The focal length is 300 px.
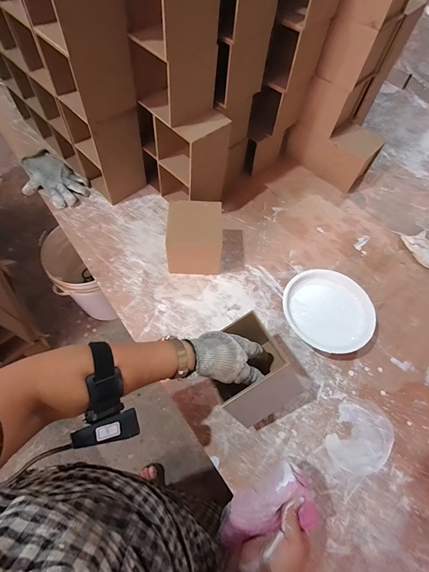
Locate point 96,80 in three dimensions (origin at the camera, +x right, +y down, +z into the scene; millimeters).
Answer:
(-203, -354, 502)

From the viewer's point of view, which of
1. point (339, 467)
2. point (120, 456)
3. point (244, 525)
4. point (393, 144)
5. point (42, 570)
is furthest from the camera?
point (120, 456)

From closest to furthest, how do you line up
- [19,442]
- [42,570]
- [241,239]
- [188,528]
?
[42,570] → [19,442] → [188,528] → [241,239]

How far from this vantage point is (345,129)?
0.74m

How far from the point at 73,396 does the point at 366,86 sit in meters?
0.87

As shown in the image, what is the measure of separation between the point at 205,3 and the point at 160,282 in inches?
18.60

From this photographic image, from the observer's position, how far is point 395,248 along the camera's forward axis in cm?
72.4

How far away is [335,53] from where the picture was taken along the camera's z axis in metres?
0.62

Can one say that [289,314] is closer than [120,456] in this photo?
Yes

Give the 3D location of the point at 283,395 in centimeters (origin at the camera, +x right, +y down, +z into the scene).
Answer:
(10.7, 17.1, 47.4)

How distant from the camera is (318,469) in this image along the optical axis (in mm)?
496

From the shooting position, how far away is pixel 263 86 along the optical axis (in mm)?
652

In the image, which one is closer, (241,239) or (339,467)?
(339,467)

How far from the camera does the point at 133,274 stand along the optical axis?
647 mm

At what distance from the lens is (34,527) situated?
199 mm

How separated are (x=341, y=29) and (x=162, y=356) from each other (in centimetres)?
71.5

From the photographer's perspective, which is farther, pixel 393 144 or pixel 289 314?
pixel 393 144

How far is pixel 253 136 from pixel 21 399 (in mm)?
699

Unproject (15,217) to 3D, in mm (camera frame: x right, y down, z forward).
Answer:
(-1118, -385, 1654)

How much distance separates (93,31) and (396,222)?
760mm

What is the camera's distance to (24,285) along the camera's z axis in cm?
137.6

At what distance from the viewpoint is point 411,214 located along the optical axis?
781mm

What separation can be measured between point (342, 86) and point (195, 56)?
13.99 inches
